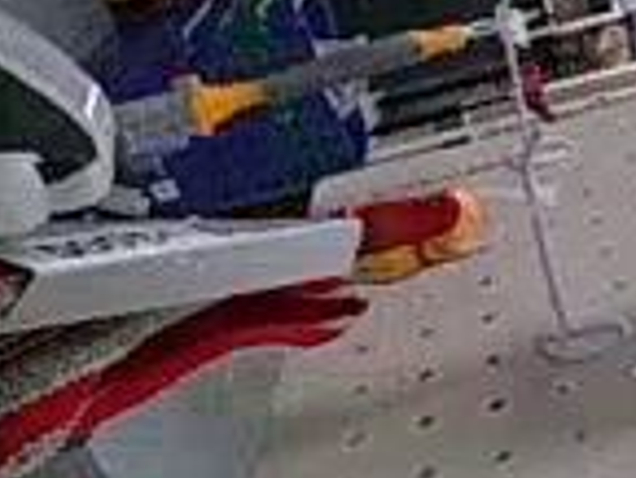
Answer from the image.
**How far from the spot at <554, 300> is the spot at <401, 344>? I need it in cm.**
A string stretched from the spot at <401, 344> to the spot at <554, 300> would measure 7.1cm.

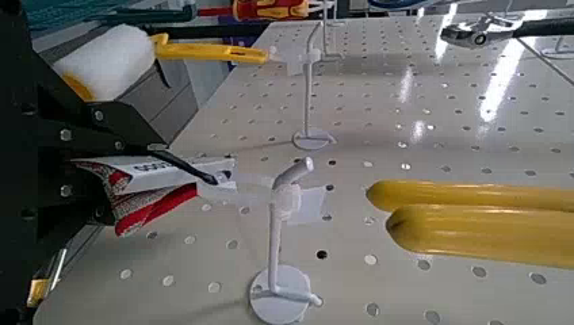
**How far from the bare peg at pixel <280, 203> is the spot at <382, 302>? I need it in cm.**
A string stretched from the spot at <382, 302> to the bare peg at pixel <280, 203> would measure 9.4cm.

